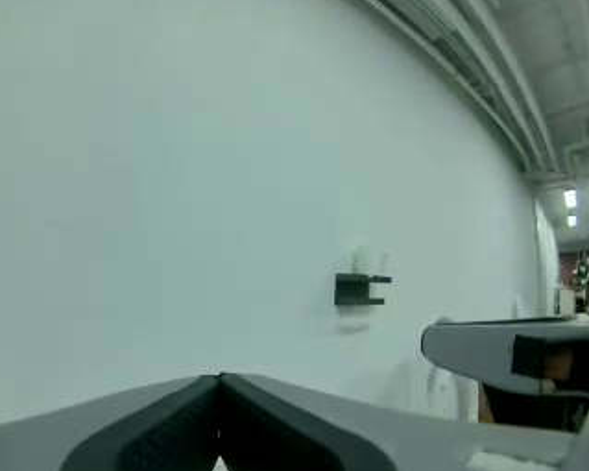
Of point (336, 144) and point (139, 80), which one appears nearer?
point (139, 80)

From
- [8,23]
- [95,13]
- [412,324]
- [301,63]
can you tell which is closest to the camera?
[8,23]

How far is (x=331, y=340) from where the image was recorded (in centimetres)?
86.3

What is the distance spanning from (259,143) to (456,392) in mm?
1119

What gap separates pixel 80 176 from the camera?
1.523 ft

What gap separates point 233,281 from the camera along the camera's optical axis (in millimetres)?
672

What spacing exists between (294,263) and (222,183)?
30.0cm

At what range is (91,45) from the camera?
0.485m

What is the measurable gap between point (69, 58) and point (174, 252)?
546 mm

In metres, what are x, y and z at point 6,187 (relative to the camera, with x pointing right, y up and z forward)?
(-0.560, 0.098, 0.363)

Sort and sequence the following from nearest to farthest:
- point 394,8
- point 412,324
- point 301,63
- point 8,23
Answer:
1. point 8,23
2. point 301,63
3. point 412,324
4. point 394,8

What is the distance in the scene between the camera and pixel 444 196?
1.490 meters

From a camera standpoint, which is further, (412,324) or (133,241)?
(412,324)

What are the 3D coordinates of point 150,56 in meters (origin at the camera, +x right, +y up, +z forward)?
(-0.350, 0.475, 0.583)

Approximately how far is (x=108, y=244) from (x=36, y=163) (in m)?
0.237

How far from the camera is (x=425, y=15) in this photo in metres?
1.460

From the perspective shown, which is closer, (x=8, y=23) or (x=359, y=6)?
(x=8, y=23)

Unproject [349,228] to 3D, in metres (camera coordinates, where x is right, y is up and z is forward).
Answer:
(0.187, 0.024, 0.962)

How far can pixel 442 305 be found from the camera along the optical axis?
53.55 inches

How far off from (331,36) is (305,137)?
0.589 metres

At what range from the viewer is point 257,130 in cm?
76.6

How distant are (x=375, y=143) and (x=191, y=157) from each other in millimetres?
789

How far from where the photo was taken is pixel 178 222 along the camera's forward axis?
596 millimetres
